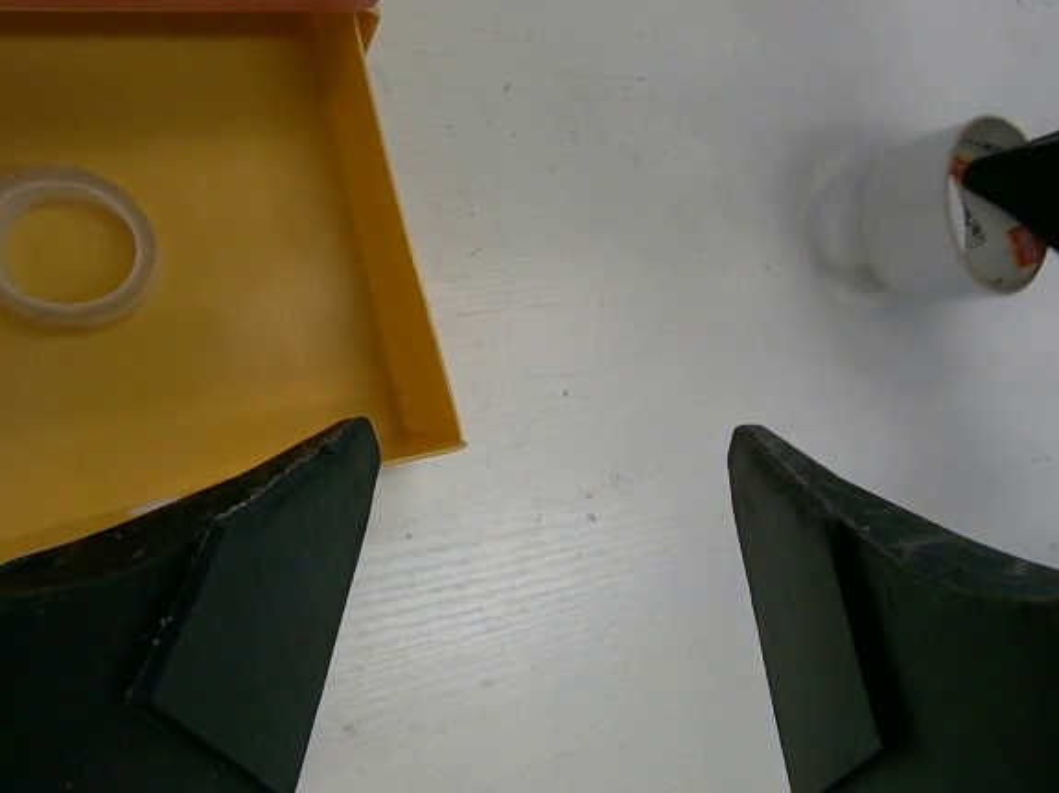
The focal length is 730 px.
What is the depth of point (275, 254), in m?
0.270
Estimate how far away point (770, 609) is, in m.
0.119
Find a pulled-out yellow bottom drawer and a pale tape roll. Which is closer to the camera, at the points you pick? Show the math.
Pulled-out yellow bottom drawer: pixel (280, 324), depth ≈ 26.9 cm
Pale tape roll: pixel (34, 186), depth ≈ 23.6 cm
Depths: 23.6 < 26.9
Closer to the camera: pale tape roll
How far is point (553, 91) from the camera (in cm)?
32.8
